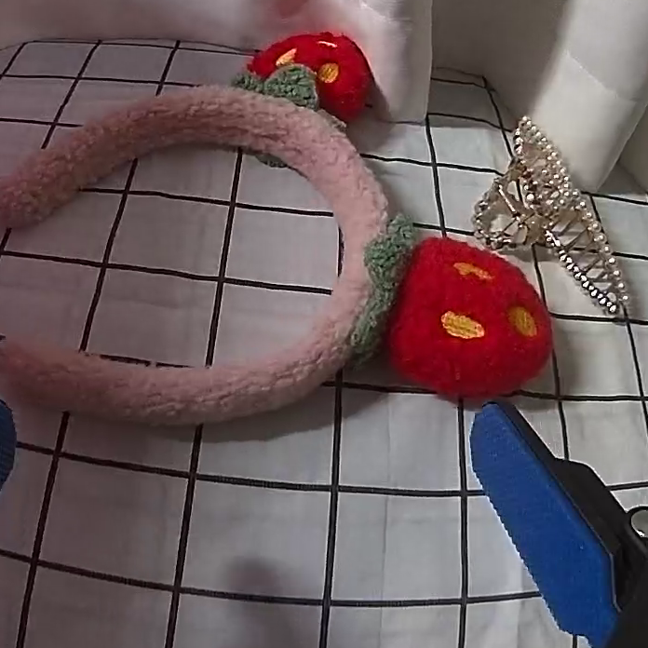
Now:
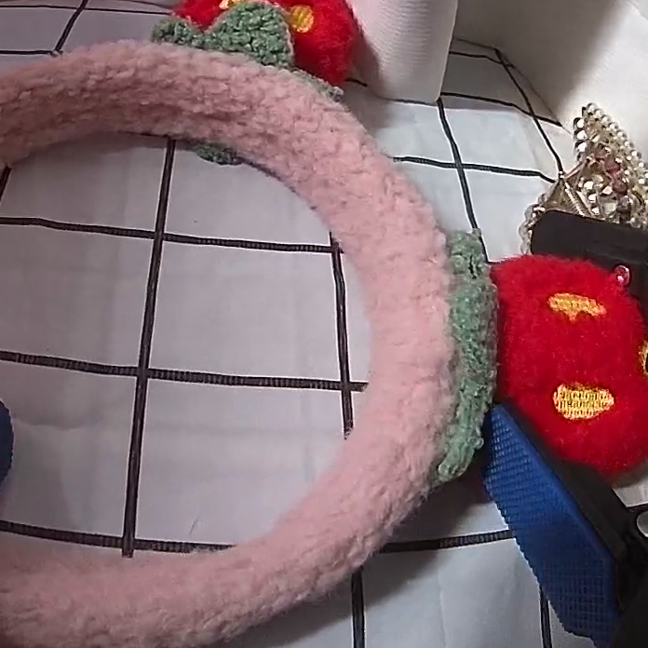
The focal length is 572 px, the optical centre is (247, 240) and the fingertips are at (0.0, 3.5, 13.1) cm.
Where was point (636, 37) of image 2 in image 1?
[568, 72]
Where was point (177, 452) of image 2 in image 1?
[238, 323]
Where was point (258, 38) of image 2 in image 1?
[296, 89]
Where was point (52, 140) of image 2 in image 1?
[166, 143]
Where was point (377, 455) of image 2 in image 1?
[320, 323]
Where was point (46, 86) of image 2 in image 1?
[164, 110]
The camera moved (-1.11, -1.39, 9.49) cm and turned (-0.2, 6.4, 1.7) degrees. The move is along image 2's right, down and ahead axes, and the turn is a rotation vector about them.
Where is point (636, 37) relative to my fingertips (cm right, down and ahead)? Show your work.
In image 1: (568, 72)
Lens distortion: too large to triangulate
Depth ~ 15.8 cm
Right of the camera ~ 13.7 cm
Down from the camera ~ -7.1 cm
Offset = (right, down, depth) - fingertips = (13.7, -7.1, 15.8) - (0.0, 3.5, 13.1) = (13.7, -10.6, 2.7) cm
Would closing now pinch that exact spot? no
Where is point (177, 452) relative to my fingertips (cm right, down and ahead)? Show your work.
In image 1: (238, 323)
Lens distortion: small
Without the rotation = (238, 323) rotated by (0.2, -6.4, -1.7) degrees = (176, 323)
Disparity in y = 323 - 452 = -129 px
Pixels from centre = 323 - 240 = 83 px
Depth = (focal length * move down - pixels from centre * move ahead) / disparity = (572 * (-1.39) - 83 * 9.49) / (-129) = (-795.08 - 787.67) / (-129) = -1582.75 / (-129) = 12.3 cm
Right of the camera ~ -1.6 cm
Down from the camera ~ 4.8 cm
Offset = (right, down, depth) - fingertips = (-1.6, 4.8, 12.3) - (0.0, 3.5, 13.1) = (-1.6, 1.3, -0.8) cm
Would closing now pinch that exact spot? maybe
